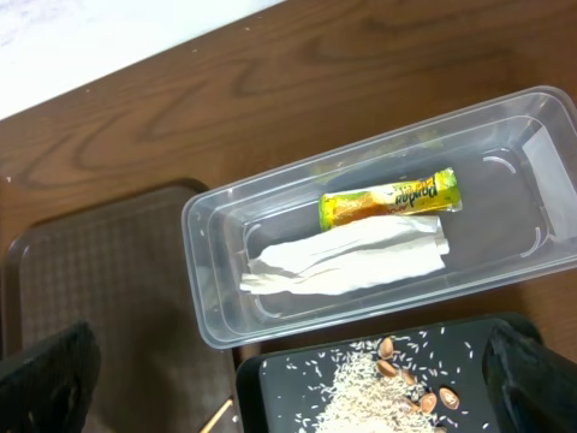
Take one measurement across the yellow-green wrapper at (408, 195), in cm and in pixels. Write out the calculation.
Real size ≈ 12.8 cm
Endpoints: (320, 209), (457, 188)
Size in pixels = √((457 - 320)² + (209 - 188)²) = 139 px
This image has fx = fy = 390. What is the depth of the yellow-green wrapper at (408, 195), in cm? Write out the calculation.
Depth = focal length · real size / size in pixels = 390 · 12.8 / 139 = 35.9 cm
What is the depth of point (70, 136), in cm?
52.6
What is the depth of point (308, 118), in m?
0.44
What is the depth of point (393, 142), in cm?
35.0
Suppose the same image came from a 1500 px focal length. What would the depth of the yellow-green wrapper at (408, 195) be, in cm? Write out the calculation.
Depth = focal length · real size / size in pixels = 1500 · 12.8 / 139 = 138.1 cm
